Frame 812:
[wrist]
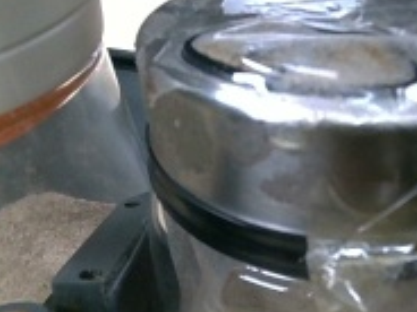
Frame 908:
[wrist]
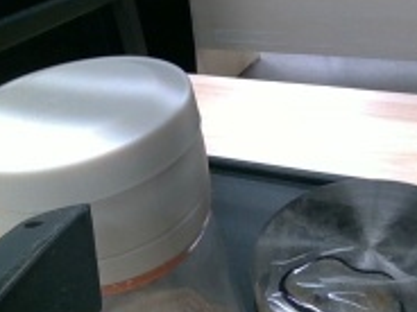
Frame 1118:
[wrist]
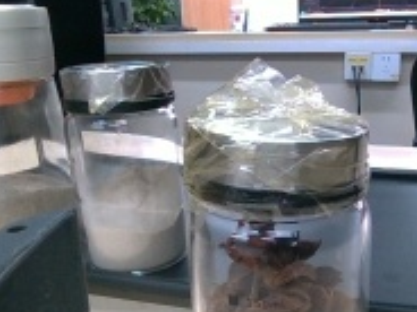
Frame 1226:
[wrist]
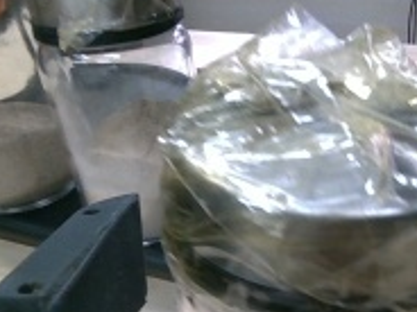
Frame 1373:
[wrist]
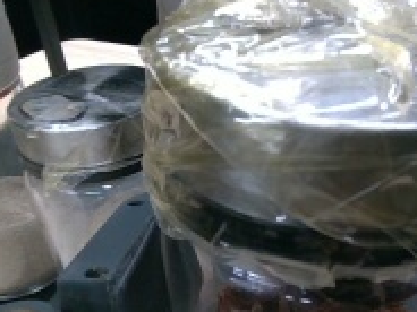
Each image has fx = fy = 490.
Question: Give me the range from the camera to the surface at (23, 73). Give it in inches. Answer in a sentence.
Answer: From the lens, the surface at (23, 73) is about 27.5 inches away.

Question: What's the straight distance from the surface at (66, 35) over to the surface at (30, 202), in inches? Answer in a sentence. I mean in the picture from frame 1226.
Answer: The straight-line distance between the surface at (66, 35) and the surface at (30, 202) is 4.1 inches.

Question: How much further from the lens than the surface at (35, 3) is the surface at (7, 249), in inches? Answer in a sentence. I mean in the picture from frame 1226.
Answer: Relative to the surface at (35, 3), the surface at (7, 249) is further back by 2.5 inches.

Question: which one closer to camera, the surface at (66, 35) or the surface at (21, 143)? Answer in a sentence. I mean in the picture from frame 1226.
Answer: Out of the surface at (66, 35) and the surface at (21, 143), closest to the camera is the surface at (66, 35).

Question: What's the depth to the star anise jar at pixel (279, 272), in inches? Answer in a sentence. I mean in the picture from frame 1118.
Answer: The distance from the camera to the star anise jar at pixel (279, 272) is 6.1 inches.

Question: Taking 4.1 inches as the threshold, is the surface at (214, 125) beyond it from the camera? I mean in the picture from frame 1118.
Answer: Yes

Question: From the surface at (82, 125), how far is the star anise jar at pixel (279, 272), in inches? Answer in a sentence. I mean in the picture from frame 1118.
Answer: The Euclidean distance from the surface at (82, 125) to the star anise jar at pixel (279, 272) measures 6.8 inches.

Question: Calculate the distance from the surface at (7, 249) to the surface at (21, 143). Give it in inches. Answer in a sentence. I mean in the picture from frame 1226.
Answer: The actual distance between the surface at (7, 249) and the surface at (21, 143) is close to 2.1 inches.

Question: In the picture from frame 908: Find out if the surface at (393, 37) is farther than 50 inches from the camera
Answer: Yes

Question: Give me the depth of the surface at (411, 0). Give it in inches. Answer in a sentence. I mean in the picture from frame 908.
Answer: Relative to the camera, the surface at (411, 0) sits at a depth of 64.6 inches.

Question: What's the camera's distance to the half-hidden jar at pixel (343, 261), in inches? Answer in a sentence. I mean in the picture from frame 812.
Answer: The z-distance from the camera to the half-hidden jar at pixel (343, 261) is 2.2 inches.

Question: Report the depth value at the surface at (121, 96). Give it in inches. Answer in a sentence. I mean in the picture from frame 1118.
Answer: Seen from the camera, the surface at (121, 96) lies at a depth of 11.0 inches.

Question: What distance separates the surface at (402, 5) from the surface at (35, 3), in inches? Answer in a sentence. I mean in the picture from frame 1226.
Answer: Going straight from the surface at (402, 5) to the surface at (35, 3) covers 68.9 inches.

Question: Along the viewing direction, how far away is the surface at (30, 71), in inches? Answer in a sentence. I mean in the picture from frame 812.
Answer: From where the picture was taken, the surface at (30, 71) is about 4.7 inches away.

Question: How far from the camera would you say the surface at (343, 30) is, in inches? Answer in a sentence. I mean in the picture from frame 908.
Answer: The photo places the surface at (343, 30) at a depth of 71.5 inches.

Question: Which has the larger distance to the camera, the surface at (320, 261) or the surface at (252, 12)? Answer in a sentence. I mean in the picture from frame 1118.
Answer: Given the surface at (320, 261) and the surface at (252, 12), the farther one from the lens is the surface at (252, 12).

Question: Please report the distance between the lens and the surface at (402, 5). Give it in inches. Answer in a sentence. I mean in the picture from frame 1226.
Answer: Seen from the camera, the surface at (402, 5) lies at a depth of 67.0 inches.

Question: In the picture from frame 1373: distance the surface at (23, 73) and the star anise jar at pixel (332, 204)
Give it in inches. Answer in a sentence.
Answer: The straight-line distance between the surface at (23, 73) and the star anise jar at pixel (332, 204) is 27.7 inches.

